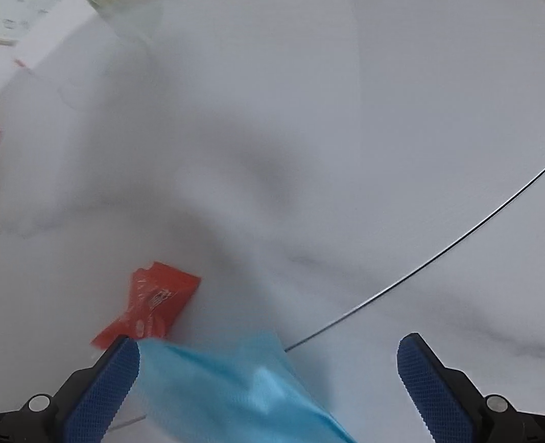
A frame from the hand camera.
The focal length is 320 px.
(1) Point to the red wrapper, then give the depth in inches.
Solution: x=153, y=306, 7in
